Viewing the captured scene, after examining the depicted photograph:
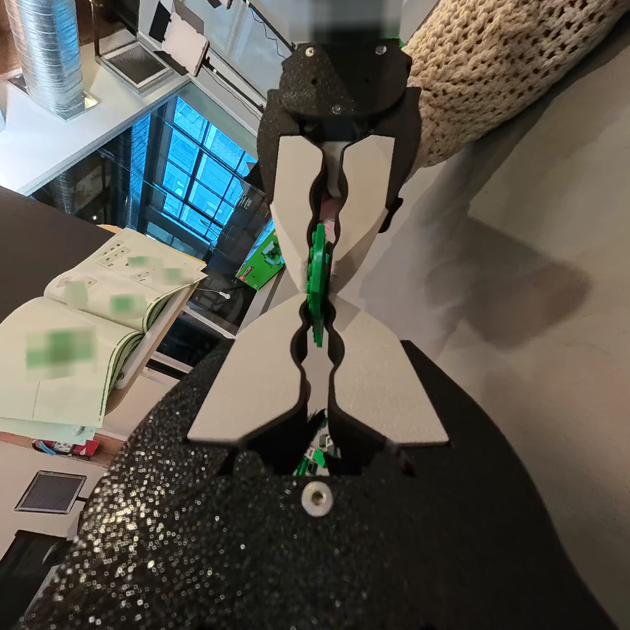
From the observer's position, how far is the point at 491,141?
9.20 inches

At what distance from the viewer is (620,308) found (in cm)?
10.6

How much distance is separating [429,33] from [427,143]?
7.4 centimetres

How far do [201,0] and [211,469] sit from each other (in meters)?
5.07

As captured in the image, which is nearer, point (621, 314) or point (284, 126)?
point (621, 314)

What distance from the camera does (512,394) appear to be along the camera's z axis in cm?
12.2

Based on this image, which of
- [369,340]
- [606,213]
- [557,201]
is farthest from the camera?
[557,201]

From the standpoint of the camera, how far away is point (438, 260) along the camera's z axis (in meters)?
0.21

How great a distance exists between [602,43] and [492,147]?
0.261ft

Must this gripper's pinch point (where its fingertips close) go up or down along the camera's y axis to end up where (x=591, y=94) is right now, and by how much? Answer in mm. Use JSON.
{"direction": "up", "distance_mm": 135}

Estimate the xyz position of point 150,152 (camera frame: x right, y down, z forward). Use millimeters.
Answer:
(-2838, -2799, 4559)

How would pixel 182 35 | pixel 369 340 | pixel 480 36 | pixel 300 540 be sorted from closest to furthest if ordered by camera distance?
1. pixel 300 540
2. pixel 369 340
3. pixel 480 36
4. pixel 182 35

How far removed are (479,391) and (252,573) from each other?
0.13m

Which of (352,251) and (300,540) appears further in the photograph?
(352,251)

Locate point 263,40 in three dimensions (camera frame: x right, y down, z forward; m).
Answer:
(-0.644, -3.415, 3.292)

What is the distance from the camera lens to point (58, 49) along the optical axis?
7.014 ft

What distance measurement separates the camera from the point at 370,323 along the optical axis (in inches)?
4.10

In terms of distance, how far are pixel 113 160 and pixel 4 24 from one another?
1562 mm

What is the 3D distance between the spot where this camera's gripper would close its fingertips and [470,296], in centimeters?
10.1

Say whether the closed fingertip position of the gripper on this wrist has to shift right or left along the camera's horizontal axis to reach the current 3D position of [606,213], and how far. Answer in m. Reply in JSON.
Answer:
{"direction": "right", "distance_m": 0.140}

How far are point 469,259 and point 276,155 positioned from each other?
14.4cm

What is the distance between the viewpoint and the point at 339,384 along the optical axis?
0.256 feet

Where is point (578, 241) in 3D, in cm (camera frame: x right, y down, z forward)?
(13.2, -3.6, 13.2)

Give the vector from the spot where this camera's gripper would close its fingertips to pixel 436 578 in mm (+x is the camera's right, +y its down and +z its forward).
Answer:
(18, 50, -103)

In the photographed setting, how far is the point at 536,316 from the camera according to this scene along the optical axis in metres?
0.13

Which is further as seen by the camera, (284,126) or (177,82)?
(177,82)

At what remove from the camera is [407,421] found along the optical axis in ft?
0.22
